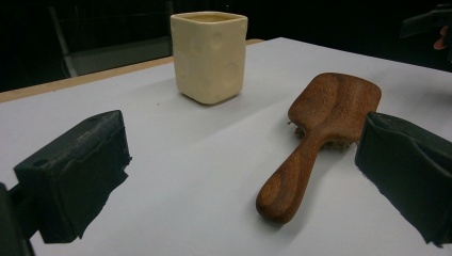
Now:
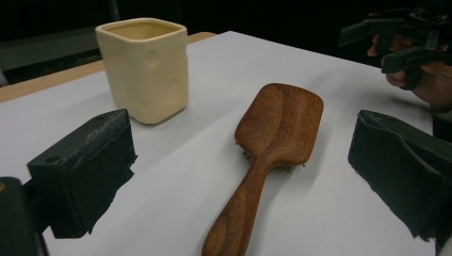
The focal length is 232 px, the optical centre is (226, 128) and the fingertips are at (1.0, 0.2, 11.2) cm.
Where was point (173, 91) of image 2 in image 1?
[230, 74]
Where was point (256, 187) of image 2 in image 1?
[310, 154]
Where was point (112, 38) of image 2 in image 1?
[183, 23]
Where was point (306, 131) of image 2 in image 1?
[362, 112]
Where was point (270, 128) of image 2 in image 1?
[324, 106]
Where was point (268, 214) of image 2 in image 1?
[320, 184]
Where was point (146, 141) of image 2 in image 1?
[202, 118]
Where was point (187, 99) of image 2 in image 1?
[241, 87]
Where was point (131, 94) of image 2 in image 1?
[194, 73]
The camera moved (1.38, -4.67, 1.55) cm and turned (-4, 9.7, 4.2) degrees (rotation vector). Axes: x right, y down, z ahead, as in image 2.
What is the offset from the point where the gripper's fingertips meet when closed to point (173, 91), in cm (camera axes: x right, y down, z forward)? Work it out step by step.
Same point in image 1: (230, 74)
Lens distortion: small
Corrected for the turn = (230, 74) rotated by (4, -9.7, -4.2) degrees = (185, 57)
Parallax in y = 57 - 91 = -34 px
Pixels from centre = 57 - 128 = -71 px
Depth = (focal length · move down - pixels from centre · move ahead) / parallax = (232 · (-4.67) - (-71) · 1.55) / (-34) = (-1083.44 - (-110.05)) / (-34) = -973.39 / (-34) = 28.6 cm
Right of the camera = (x - centre x) · depth / focal length = (173 - 226) · 28.6 / 232 = -6.5 cm
Down from the camera = (y - centre y) · depth / focal length = (91 - 128) · 28.6 / 232 = -4.6 cm
From the fingertips = (right, down, depth) - fingertips = (-6.5, -4.6, 28.6) - (1.0, 0.2, 11.2) = (-7.5, -4.8, 17.4) cm
Would closing now pinch that exact spot? no
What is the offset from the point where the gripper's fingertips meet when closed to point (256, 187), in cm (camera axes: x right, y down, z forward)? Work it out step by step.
Same point in image 1: (310, 154)
Lens distortion: small
Corrected for the turn = (310, 154) rotated by (4, -9.7, -4.2) degrees = (269, 132)
Parallax in y = 132 - 187 = -55 px
Pixels from centre = 132 - 128 = 4 px
Depth = (focal length · move down - pixels from centre · move ahead) / parallax = (232 · (-4.67) - 4 · 1.55) / (-55) = (-1083.44 - 6.2) / (-55) = -1089.64 / (-55) = 19.8 cm
Right of the camera = (x - centre x) · depth / focal length = (256 - 226) · 19.8 / 232 = 2.6 cm
Down from the camera = (y - centre y) · depth / focal length = (187 - 128) · 19.8 / 232 = 5.0 cm
From the fingertips = (right, down, depth) - fingertips = (2.6, 5.0, 19.8) - (1.0, 0.2, 11.2) = (1.6, 4.8, 8.6) cm
Would closing now pinch that exact spot? no
